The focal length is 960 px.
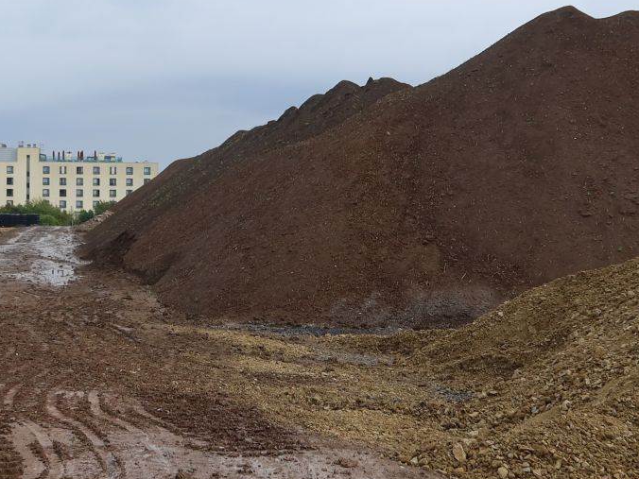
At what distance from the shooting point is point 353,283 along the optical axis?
17671mm

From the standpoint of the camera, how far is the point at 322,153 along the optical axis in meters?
22.7

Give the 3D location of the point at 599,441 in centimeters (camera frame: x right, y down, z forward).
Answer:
(191, 139, 680)

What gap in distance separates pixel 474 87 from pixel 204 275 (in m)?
8.83

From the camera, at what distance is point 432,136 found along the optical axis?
22.0 metres

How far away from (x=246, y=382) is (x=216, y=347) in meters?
2.80

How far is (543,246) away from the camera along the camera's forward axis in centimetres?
1834

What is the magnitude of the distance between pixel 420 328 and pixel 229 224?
265 inches

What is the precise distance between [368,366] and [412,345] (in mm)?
1286

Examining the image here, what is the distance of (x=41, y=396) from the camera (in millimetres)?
8387

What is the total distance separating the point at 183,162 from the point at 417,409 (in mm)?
45360

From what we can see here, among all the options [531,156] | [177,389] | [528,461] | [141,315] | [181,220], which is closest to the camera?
[528,461]

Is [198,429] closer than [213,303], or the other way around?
[198,429]

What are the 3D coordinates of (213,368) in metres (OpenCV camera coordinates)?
(-1.20, 1.45, 10.73)

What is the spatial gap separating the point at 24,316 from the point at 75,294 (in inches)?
209

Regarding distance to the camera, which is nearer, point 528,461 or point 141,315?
point 528,461

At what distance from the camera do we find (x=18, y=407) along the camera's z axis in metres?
7.86

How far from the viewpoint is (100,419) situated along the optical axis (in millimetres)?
7638

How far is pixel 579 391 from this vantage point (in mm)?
7862

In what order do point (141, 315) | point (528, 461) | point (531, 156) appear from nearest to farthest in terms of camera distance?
1. point (528, 461)
2. point (141, 315)
3. point (531, 156)

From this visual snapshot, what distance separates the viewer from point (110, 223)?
3840 centimetres

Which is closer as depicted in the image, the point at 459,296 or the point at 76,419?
the point at 76,419

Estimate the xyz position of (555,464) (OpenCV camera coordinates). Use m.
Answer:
(1.57, 1.51, 6.65)
